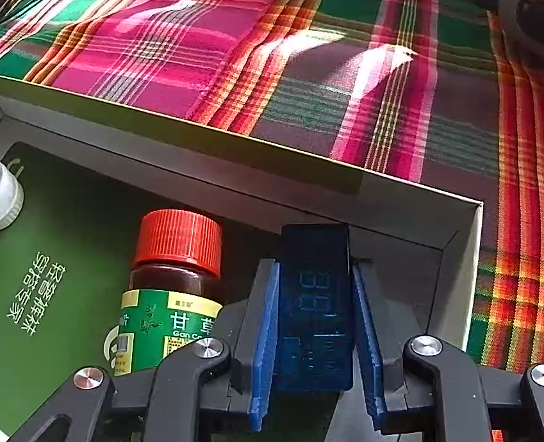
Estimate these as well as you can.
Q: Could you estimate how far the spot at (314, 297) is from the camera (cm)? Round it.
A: 12 centimeters
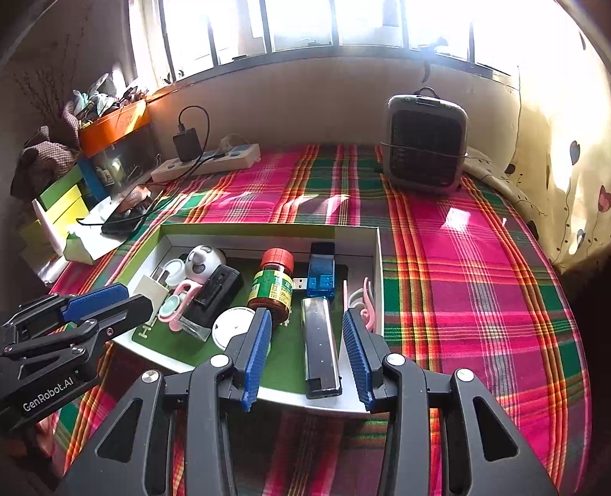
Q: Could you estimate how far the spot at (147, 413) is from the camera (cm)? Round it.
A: 4 centimeters
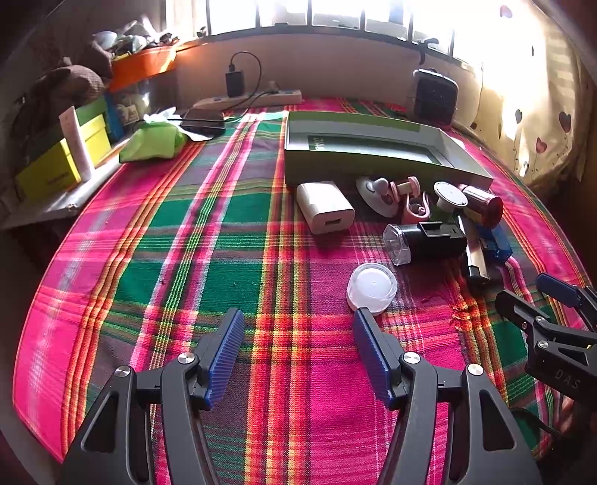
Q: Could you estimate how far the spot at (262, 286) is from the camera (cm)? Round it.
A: 14 centimeters
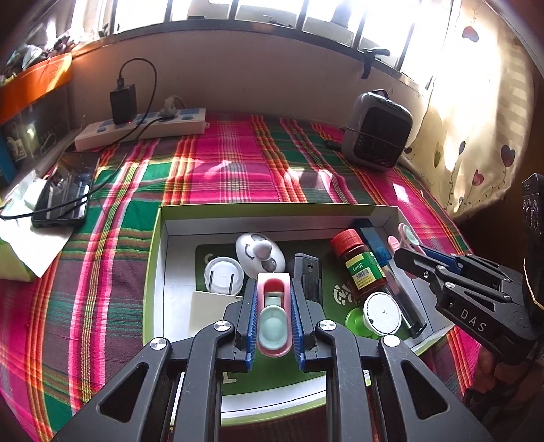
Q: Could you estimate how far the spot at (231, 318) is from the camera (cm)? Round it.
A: 8 centimeters
